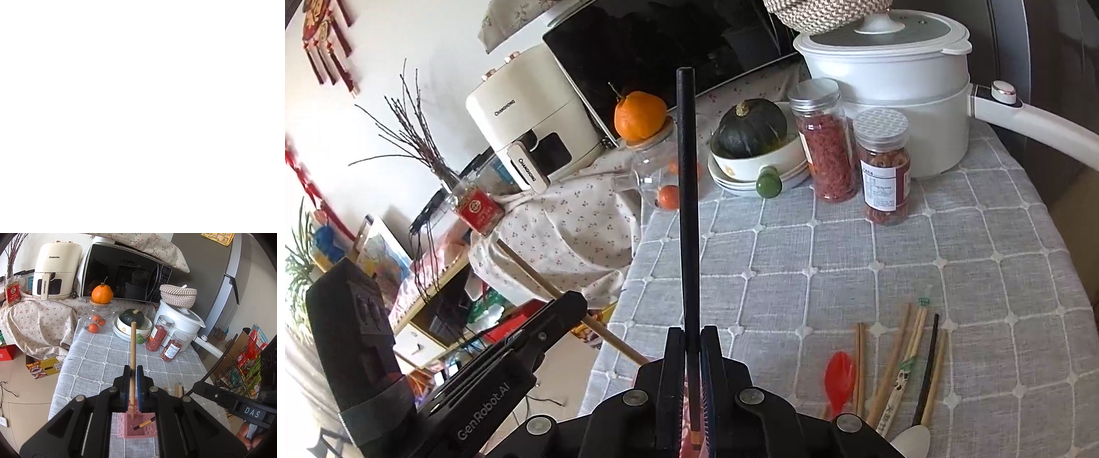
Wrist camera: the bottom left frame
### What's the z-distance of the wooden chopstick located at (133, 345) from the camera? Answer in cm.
Estimated at 12.4 centimeters.

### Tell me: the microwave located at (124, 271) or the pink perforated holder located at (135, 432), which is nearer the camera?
the pink perforated holder

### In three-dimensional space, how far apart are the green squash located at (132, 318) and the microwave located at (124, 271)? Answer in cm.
Somewhere around 22.8 centimeters.

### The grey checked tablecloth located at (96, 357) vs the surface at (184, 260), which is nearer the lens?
The grey checked tablecloth located at (96, 357) is the nearer one.

